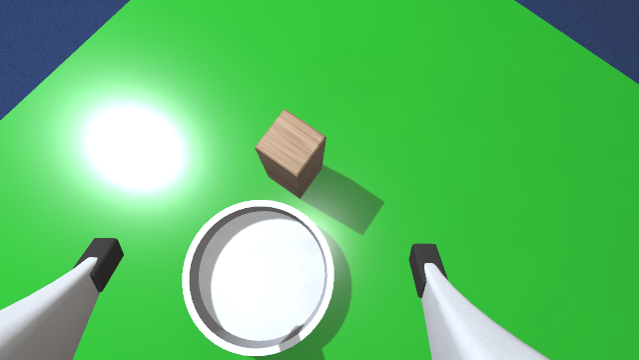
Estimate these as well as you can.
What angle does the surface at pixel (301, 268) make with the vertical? 90°
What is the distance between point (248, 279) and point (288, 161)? 9 cm
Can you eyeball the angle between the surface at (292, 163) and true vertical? 89°
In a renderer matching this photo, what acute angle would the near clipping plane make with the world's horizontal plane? 12°
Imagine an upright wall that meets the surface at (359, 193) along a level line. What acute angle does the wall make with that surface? 90°
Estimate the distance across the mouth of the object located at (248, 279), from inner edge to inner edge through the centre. 8 cm
